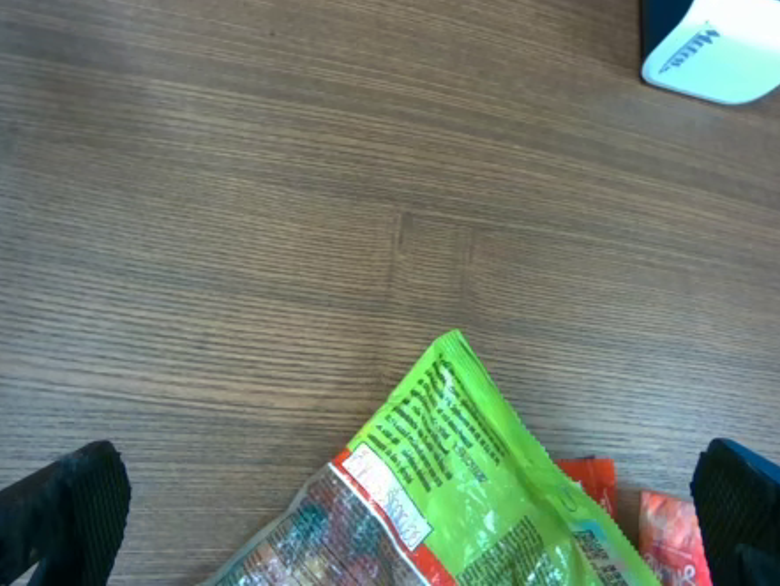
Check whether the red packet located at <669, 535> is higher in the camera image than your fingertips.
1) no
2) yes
1)
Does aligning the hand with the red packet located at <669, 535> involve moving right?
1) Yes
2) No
1)
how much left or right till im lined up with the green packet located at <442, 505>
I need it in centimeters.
1.1 cm to the right
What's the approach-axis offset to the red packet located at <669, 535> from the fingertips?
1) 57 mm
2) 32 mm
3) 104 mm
3)
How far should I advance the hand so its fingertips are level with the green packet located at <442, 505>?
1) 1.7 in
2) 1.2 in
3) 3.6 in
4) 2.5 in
3)
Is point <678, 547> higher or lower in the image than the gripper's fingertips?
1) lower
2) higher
1)
